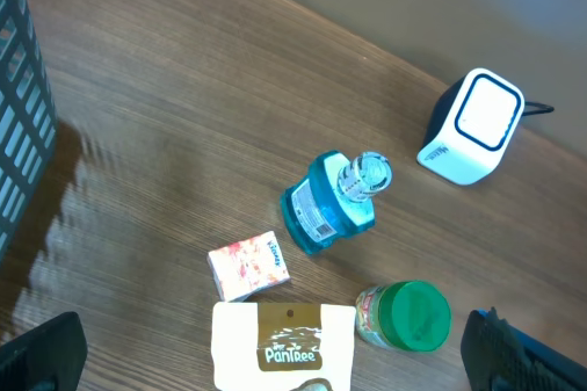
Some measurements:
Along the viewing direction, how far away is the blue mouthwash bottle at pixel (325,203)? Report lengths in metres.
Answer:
0.322 m
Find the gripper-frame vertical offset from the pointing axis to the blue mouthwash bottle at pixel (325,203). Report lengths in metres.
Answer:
Down by 0.073 m
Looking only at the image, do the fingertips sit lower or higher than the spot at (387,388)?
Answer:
Higher
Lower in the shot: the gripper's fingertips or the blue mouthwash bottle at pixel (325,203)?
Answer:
The gripper's fingertips
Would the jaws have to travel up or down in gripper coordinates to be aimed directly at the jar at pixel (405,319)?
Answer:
Down
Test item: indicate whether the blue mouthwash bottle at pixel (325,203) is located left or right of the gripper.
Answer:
Right
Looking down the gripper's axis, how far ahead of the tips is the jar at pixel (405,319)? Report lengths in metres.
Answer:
0.194 m
